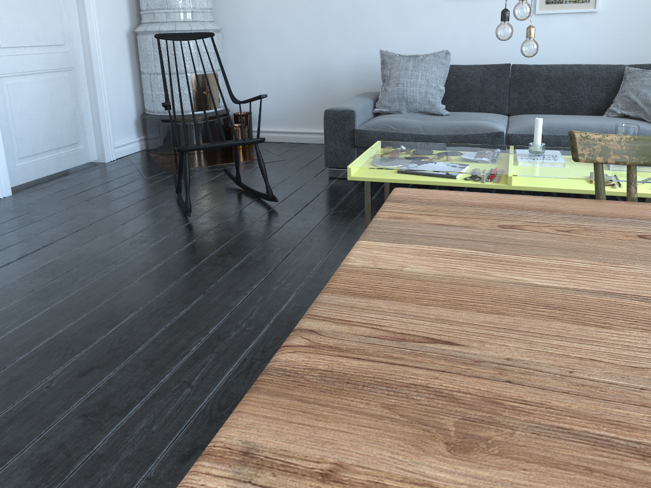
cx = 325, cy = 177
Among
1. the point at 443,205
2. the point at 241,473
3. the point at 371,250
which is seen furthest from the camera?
the point at 443,205

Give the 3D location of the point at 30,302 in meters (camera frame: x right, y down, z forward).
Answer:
(-1.15, 0.49, 2.19)

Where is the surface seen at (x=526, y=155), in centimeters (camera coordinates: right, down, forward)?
(368, -40, 1023)

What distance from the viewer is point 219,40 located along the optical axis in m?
4.85

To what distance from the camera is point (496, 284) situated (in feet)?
2.11

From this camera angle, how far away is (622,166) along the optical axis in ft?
31.4

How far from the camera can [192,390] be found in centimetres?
162

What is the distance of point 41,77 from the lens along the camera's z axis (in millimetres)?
3982

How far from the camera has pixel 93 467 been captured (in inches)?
52.8

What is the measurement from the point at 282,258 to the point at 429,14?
277 cm

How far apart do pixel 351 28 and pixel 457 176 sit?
8.57 feet

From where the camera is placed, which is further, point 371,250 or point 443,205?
point 443,205

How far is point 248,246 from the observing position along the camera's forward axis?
8.82ft

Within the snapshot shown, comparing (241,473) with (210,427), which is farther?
(210,427)

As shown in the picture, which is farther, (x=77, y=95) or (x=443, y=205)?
(x=77, y=95)

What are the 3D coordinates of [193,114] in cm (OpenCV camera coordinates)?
(-84, -40, 356)

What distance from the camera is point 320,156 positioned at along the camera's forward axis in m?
4.55

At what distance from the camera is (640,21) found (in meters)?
4.05

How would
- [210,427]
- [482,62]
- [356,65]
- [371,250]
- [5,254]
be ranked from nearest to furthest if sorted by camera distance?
[371,250] < [210,427] < [5,254] < [482,62] < [356,65]

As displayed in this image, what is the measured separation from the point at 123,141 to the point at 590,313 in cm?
466

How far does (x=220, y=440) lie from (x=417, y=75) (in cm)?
377

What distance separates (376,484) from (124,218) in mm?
3014

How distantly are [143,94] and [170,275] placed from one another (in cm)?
287
